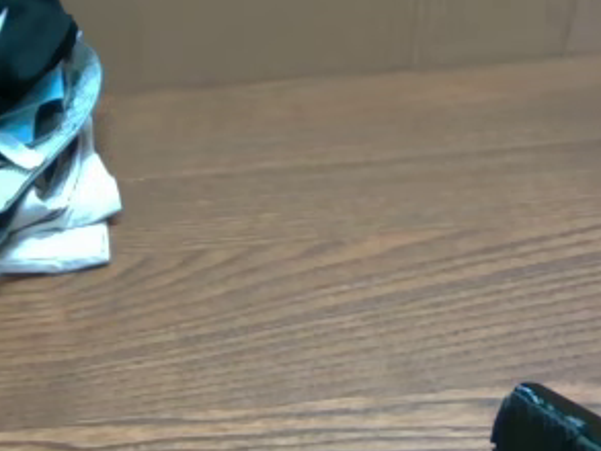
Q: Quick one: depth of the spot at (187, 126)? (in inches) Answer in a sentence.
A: That's 21.2in.
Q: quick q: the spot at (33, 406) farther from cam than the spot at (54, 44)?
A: no
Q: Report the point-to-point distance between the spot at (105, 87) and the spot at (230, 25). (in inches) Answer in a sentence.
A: The distance is about 5.0in.
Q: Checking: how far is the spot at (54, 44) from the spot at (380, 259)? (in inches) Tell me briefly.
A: Around 9.3in.
